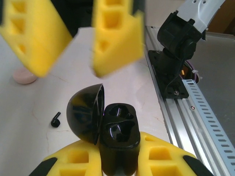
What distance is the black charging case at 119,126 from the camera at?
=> 0.079 m
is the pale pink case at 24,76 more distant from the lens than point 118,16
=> yes
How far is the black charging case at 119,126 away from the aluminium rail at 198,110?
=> 0.325 m
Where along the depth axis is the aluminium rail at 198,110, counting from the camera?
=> 0.341 m
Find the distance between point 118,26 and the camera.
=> 0.081 m
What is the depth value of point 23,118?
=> 0.265 m
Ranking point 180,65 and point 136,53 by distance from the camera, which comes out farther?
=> point 180,65
